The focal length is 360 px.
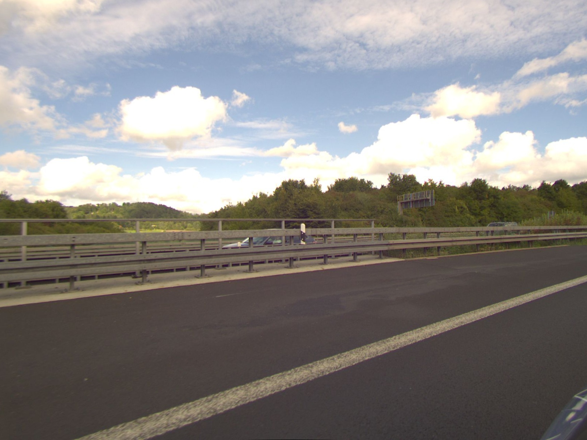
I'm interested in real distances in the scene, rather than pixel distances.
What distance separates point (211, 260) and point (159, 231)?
4.26 feet

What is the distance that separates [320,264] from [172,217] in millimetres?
4299

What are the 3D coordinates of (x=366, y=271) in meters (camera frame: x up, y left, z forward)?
(-1.32, -1.93, 9.67)

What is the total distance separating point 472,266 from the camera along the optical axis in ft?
36.1

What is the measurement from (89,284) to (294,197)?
2786 centimetres

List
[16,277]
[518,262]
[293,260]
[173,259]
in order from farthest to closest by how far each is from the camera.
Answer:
[518,262] → [293,260] → [173,259] → [16,277]

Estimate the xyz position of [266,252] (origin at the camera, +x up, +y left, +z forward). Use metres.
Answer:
(-0.80, 0.68, 9.23)

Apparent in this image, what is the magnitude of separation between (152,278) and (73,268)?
1.82 meters

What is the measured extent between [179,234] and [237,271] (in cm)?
185

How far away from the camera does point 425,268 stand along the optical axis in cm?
1038

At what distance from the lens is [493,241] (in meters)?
16.5

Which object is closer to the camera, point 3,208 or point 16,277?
point 16,277

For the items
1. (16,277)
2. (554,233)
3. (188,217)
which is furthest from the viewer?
(554,233)

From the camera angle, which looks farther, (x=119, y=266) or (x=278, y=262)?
(x=278, y=262)

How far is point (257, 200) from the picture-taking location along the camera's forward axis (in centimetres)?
7665

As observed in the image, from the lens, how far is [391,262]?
11613 mm

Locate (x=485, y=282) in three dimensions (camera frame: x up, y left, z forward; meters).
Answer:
(-1.35, -4.34, 8.25)

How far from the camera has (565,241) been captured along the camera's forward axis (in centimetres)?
2202

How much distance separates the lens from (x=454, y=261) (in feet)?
38.9

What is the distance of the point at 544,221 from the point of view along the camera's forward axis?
23959mm

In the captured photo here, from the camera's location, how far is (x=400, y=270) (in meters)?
9.88

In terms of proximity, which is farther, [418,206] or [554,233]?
[418,206]

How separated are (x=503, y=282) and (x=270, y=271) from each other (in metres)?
5.35
